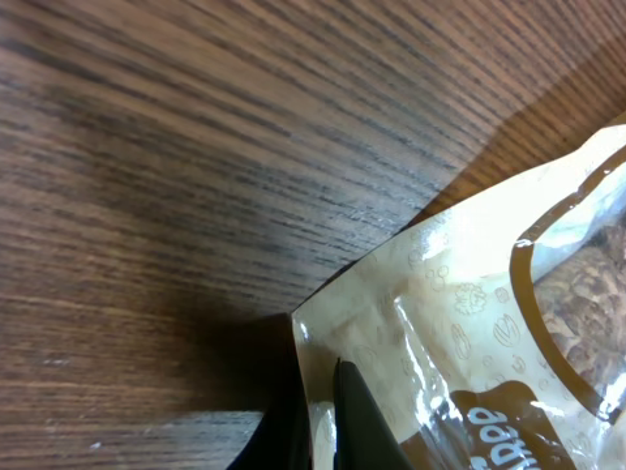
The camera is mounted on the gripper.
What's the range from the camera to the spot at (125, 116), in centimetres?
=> 6.4 cm or so.
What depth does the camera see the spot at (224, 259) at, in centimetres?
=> 7.9 cm or so.
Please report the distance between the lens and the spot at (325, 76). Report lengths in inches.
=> 3.0 in from the camera.
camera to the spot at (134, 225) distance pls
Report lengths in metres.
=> It's 0.069 m away.
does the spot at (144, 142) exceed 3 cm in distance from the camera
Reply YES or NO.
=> YES
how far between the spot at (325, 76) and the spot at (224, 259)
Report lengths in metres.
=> Around 0.038 m, point to point.
